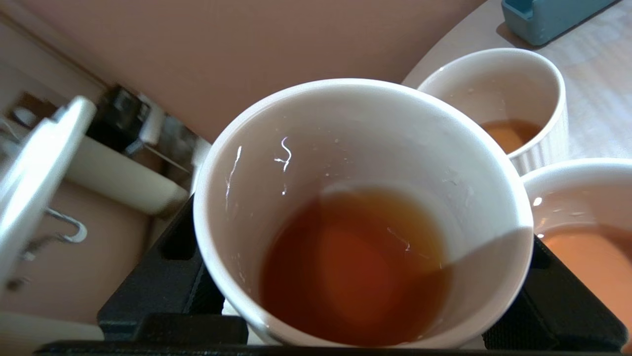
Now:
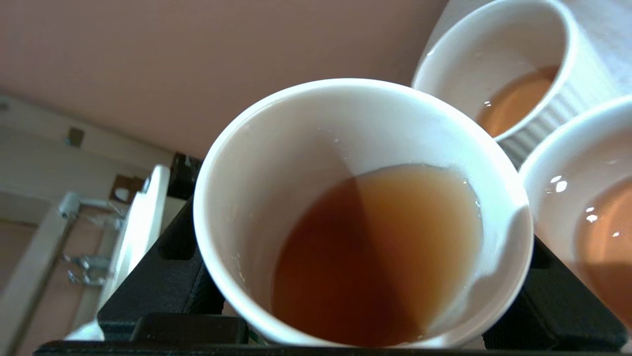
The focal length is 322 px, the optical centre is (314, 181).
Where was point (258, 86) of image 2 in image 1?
[243, 47]
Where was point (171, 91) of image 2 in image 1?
[145, 17]
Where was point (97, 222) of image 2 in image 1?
out of view
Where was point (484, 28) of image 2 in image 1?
[485, 66]
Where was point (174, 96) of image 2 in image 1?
[147, 24]
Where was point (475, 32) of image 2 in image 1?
[476, 67]
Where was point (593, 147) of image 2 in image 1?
[556, 193]
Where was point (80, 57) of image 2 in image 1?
out of view
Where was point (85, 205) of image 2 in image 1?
out of view
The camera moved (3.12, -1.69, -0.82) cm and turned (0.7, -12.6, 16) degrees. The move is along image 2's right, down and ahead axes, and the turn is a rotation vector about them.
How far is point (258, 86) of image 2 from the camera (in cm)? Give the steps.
Same point in image 1: (243, 47)
Lens distortion: small
Corrected for the turn = (243, 47) rotated by (-0.7, 12.6, -16) degrees = (282, 70)
Disparity in x = 282 - 258 = 24 px
Pixels from centre = 282 - 314 = -32 px
Depth = (focal length * move right - pixels from centre * move ahead) / disparity = (322 * 3.12 - (-32) * (-0.82)) / 24 = (1004.64 - 26.24) / 24 = 978.4 / 24 = 40.8 cm
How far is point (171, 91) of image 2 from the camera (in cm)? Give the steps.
Same point in image 1: (145, 17)
Lens distortion: small
Corrected for the turn = (145, 17) rotated by (-0.7, 12.6, -16) degrees = (194, 75)
Disparity in x = 194 - 171 = 23 px
Pixels from centre = 194 - 314 = -120 px
Depth = (focal length * move right - pixels from centre * move ahead) / disparity = (322 * 3.12 - (-120) * (-0.82)) / 23 = (1004.64 - 98.4) / 23 = 906.24 / 23 = 39.4 cm
